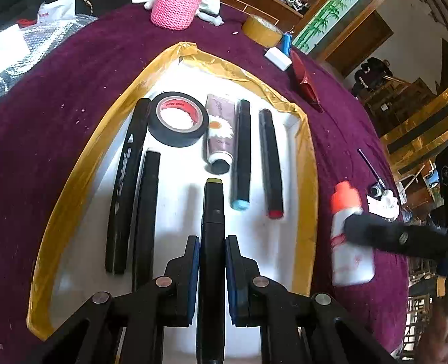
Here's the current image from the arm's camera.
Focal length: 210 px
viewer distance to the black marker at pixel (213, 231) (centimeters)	12
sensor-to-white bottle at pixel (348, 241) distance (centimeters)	10
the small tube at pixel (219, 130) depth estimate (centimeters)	20
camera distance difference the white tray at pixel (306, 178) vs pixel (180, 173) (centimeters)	3
